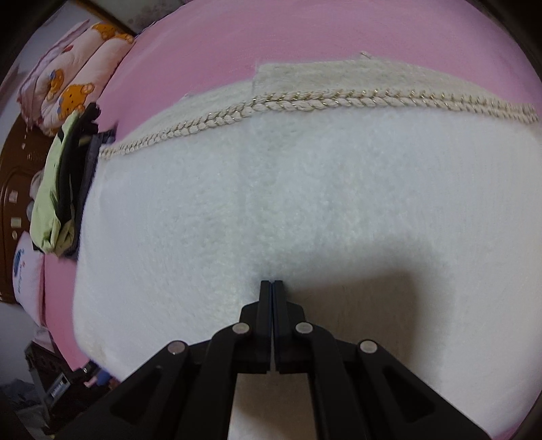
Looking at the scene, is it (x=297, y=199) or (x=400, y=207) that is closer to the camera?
(x=400, y=207)

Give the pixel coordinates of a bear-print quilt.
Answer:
(68, 81)

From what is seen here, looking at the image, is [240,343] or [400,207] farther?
[400,207]

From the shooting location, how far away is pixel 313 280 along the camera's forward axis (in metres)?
0.115

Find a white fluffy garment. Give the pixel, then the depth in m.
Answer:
[271, 189], 0.134 m

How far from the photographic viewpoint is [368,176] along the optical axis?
112 millimetres

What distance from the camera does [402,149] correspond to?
10.4 centimetres

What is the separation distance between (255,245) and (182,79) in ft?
0.912

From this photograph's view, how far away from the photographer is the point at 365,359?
0.192 ft

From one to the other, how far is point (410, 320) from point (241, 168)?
0.149m

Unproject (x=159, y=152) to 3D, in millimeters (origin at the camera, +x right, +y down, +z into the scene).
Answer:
(-116, -83, 181)

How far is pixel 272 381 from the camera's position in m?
0.114

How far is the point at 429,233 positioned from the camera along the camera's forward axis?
9.3 centimetres

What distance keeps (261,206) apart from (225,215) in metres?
0.028

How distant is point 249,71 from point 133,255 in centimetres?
22.1

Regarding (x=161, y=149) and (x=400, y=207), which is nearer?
(x=400, y=207)

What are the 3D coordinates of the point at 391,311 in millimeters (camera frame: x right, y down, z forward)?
(66, 43, 96)

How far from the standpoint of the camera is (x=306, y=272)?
11.8cm

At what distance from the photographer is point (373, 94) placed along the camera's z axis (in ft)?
0.372
